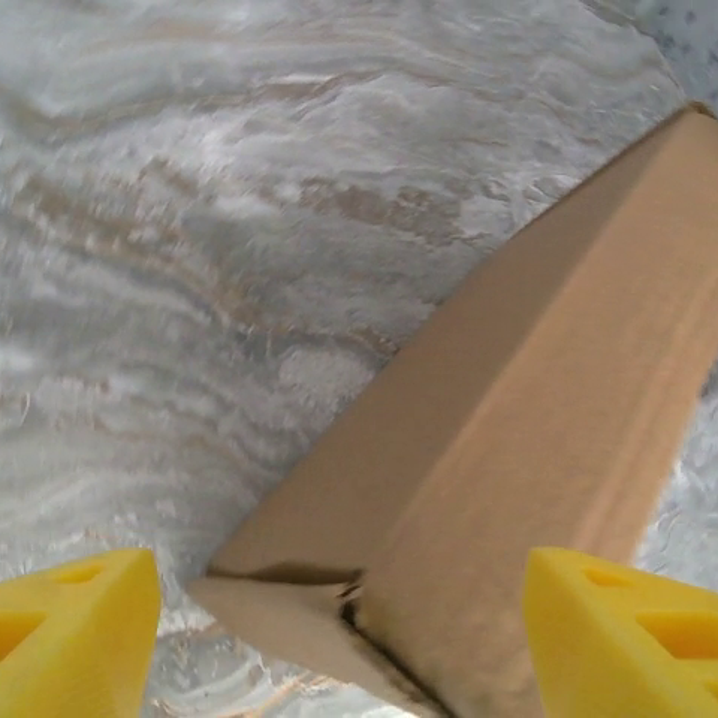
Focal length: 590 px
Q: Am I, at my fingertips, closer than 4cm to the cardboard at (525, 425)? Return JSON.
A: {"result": false}
